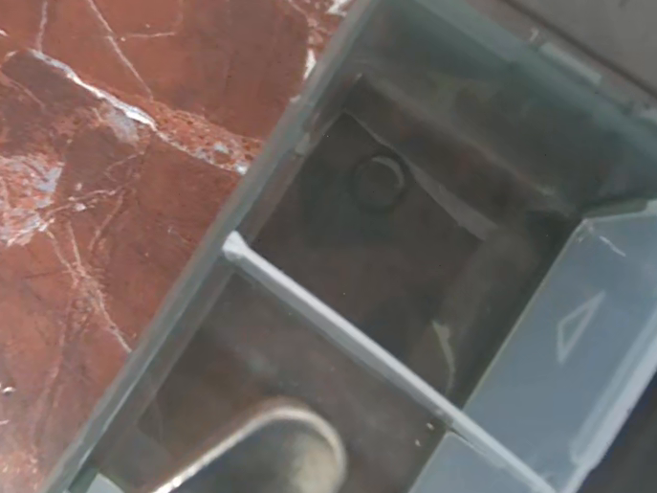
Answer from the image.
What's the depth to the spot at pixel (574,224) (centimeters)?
The depth is 19.1 cm.
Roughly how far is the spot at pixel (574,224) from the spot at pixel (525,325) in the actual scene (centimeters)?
That's roughly 2.9 cm.
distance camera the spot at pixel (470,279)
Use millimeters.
Looks like 188 mm.
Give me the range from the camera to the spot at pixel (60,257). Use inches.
Close to 6.8 in.
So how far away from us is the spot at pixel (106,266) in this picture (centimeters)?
Maybe 17.4 cm.
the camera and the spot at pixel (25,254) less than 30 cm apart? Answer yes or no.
yes
